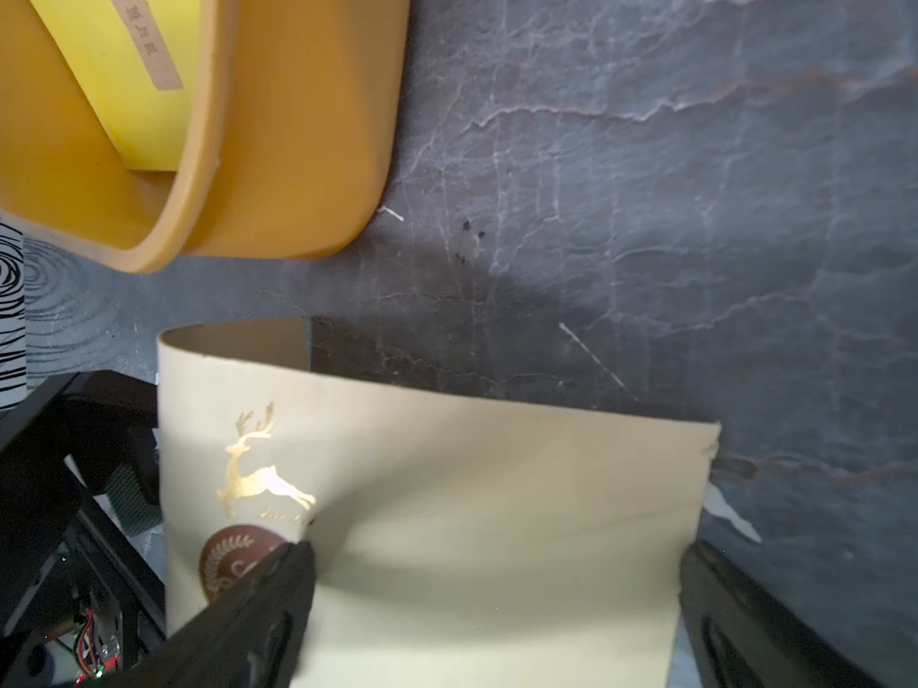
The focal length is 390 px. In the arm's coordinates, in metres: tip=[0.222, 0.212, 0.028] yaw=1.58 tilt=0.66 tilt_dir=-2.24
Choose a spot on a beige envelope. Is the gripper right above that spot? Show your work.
Beige envelope: at (463, 505)
Where the gripper would land: (498, 562)
Offset right in the image ≈ -0.005 m
Offset up in the image ≈ 0.015 m
Image right, in the arm's axes = (cos(yaw), sin(yaw)) = (cos(1.58), sin(1.58)) = (-0.009, 1.000)
Image up, in the arm's axes = (-sin(yaw), cos(yaw)) = (-1.000, -0.009)
Move = offset right × image right + offset up × image up = -0.005 × (-0.009, 1.000) + 0.015 × (-1.000, -0.009) = (-0.015, -0.005) m
New position = tip + move = (0.222, 0.212) + (-0.015, -0.005) = (0.207, 0.207) m
Distance to move = √((-0.015)² + (-0.005)²) = 0.016 m
Lined up (within 0.02 m)? 0.016 < 0.02, so yes
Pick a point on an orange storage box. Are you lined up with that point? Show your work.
Orange storage box: at (291, 148)
Where the gripper would land: (498, 562)
Offset right in the image ≈ -0.060 m
Offset up in the image ≈ 0.100 m
Image right, in the arm's axes = (cos(yaw), sin(yaw)) = (cos(1.58), sin(1.58)) = (-0.009, 1.000)
Image up, in the arm's axes = (-sin(yaw), cos(yaw)) = (-1.000, -0.009)
Move = offset right × image right + offset up × image up = -0.060 × (-0.009, 1.000) + 0.100 × (-1.000, -0.009) = (-0.099, -0.061) m
New position = tip + move = (0.222, 0.212) + (-0.099, -0.061) = (0.123, 0.151) m
Distance to move = √((-0.099)² + (-0.061)²) = 0.116 m
Lined up (within 0.02 m)? 0.116 ≥ 0.02, so no
